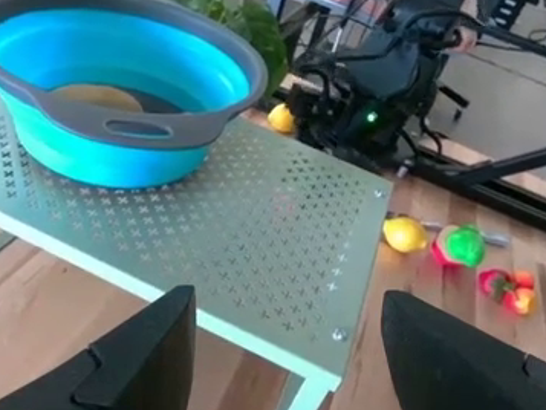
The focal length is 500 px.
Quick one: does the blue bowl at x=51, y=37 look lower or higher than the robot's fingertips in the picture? higher
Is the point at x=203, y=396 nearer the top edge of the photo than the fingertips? no
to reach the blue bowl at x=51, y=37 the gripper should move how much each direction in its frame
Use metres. left by 0.160 metres / up by 0.067 metres / forward by 0.312 metres
